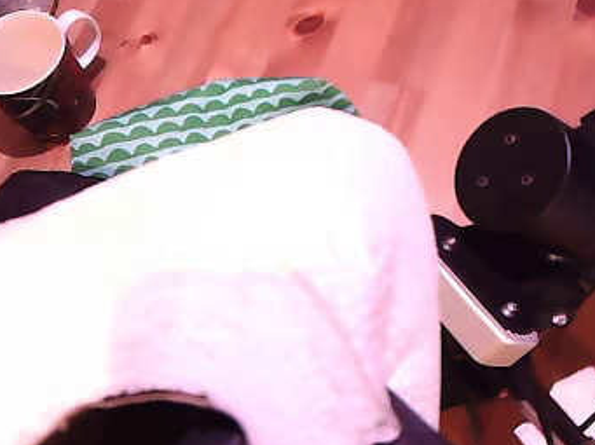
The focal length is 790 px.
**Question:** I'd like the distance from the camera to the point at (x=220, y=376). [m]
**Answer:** I'd say 0.098m.

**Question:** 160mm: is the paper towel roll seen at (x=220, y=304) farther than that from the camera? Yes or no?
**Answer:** No.

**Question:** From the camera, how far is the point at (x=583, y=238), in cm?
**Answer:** I'd estimate 38.3cm.

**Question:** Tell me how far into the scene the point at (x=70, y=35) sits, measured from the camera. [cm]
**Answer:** About 64.9cm from the camera.

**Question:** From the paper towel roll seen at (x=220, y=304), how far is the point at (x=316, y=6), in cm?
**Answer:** Somewhere around 62.5cm.

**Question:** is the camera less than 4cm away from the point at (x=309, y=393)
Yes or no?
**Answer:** No.

